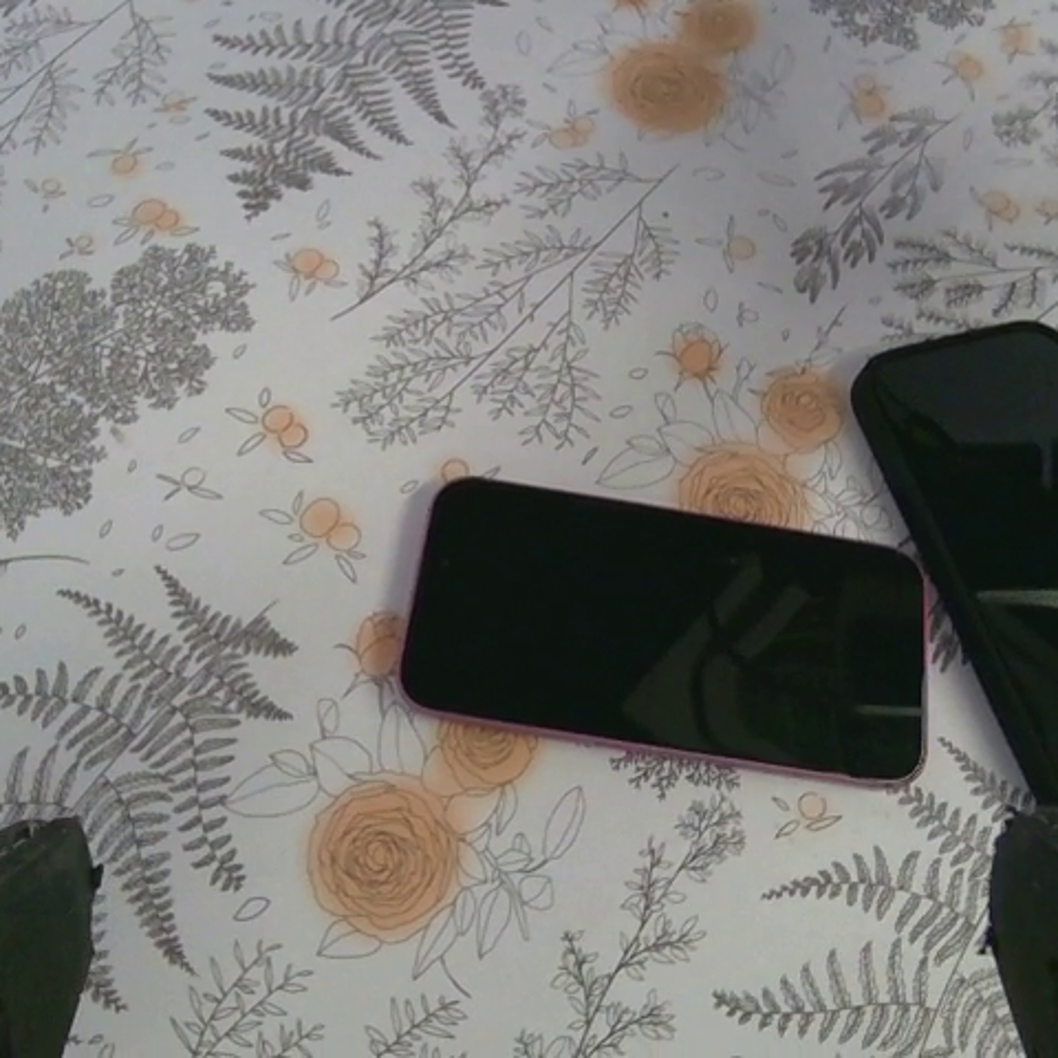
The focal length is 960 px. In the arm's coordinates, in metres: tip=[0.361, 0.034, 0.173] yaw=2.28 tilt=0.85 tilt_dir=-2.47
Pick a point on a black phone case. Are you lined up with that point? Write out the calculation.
Black phone case: at (933, 556)
Where the gripper would land, going straight down: (518, 915)
Error right in the picture ≈ 0.124 m
Error up in the picture ≈ 0.098 m
Picture right, in the arm's axes = (cos(yaw), sin(yaw)) = (cos(2.28), sin(2.28)) = (-0.651, 0.759)
Picture up, in the arm's axes = (-sin(yaw), cos(yaw)) = (-0.759, -0.651)
Move = error right · picture right + error up · picture up = 0.124 · (-0.651, 0.759) + 0.098 · (-0.759, -0.651) = (-0.155, 0.030) m
Target = tip + move = (0.361, 0.034) + (-0.155, 0.030) = (0.206, 0.064) m
Distance to move = √((-0.155)² + 0.030²) = 0.158 m
Lined up (within 0.02 m)? 0.158 ≥ 0.02, so no
